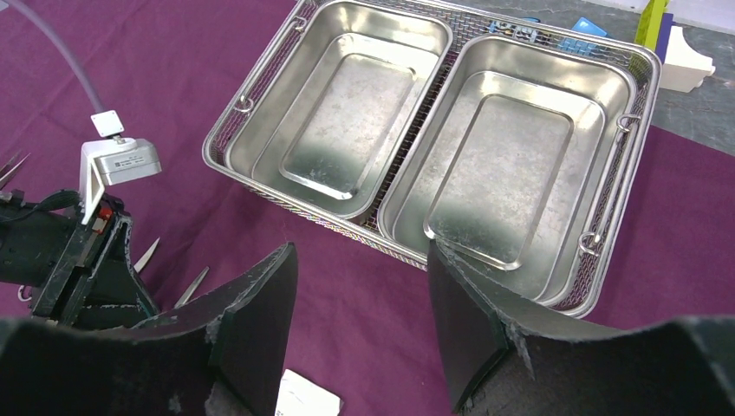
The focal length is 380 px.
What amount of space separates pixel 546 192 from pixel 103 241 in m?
0.38

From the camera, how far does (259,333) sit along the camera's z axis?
0.10 meters

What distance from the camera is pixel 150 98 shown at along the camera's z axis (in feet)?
1.56

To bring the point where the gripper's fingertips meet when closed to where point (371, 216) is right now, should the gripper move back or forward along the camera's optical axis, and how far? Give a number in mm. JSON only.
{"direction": "forward", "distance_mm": 172}

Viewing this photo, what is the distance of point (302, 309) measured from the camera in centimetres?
34.6

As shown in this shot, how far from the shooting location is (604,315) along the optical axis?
308mm

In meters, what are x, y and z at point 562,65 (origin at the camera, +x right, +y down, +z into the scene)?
(0.188, -0.138, 0.356)

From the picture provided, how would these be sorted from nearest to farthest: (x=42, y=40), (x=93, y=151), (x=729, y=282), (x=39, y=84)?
1. (x=93, y=151)
2. (x=729, y=282)
3. (x=39, y=84)
4. (x=42, y=40)

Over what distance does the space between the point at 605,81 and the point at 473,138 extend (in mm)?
128

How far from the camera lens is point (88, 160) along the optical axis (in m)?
0.26

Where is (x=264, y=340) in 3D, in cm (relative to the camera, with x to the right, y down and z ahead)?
(-2.7, 3.5, 10.0)

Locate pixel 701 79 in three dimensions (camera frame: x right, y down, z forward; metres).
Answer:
(0.319, -0.123, 0.353)

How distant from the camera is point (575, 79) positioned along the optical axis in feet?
1.19

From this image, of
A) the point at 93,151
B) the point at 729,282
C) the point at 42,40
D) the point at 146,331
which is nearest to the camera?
the point at 146,331

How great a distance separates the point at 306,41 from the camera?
411mm

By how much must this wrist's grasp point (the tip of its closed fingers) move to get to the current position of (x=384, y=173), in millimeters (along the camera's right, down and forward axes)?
(18, -48, 177)

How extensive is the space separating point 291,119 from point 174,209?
16.1cm

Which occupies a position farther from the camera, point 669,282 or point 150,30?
point 150,30

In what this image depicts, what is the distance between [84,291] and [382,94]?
0.33 metres

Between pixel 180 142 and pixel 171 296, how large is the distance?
0.596 feet

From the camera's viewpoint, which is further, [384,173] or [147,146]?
[384,173]

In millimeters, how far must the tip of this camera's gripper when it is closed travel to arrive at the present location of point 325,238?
222

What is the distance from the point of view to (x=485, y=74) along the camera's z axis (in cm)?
39.3

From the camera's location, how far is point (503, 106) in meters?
0.39

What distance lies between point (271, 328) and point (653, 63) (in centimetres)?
36.9

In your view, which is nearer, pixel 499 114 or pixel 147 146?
pixel 147 146

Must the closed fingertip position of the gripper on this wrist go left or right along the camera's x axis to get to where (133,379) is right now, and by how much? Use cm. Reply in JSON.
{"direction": "left", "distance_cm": 3.0}
